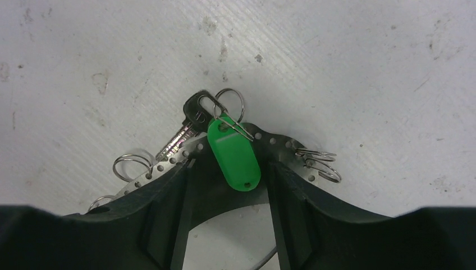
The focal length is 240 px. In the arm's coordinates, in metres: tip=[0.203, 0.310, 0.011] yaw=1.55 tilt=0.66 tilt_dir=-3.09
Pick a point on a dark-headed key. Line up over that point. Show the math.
Dark-headed key: at (189, 125)
Where the gripper would land: (231, 164)
Offset right in the image ≈ -0.026 m
Offset up in the image ≈ 0.023 m
Image right, in the arm's axes = (cos(yaw), sin(yaw)) = (cos(1.55), sin(1.55)) = (0.021, 1.000)
Image up, in the arm's axes = (-sin(yaw), cos(yaw)) = (-1.000, 0.021)
Move = offset right · image right + offset up · image up = -0.026 · (0.021, 1.000) + 0.023 · (-1.000, 0.021) = (-0.024, -0.026) m
Target = tip + move = (0.203, 0.310) + (-0.024, -0.026) = (0.179, 0.284) m
Length of the move = √((-0.024)² + (-0.026)²) = 0.035 m
Already lined up (within 0.02 m)? 0.035 ≥ 0.02, so no
